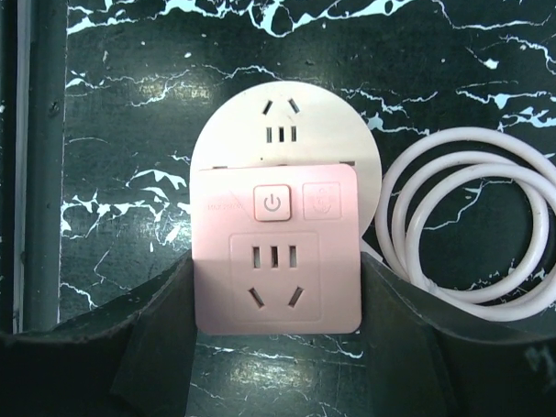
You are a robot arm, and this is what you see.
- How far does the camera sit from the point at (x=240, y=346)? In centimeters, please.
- About 22.2 centimeters from the camera.
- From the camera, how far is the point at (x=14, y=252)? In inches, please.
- About 9.6 inches.
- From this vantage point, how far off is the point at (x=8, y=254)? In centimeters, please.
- It's about 24.4 centimeters away.
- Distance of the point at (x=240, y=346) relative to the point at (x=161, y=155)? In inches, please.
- ~5.1 inches
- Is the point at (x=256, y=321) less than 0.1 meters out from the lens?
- nope
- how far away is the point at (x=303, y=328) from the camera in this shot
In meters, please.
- It's roughly 0.123 meters from the lens.
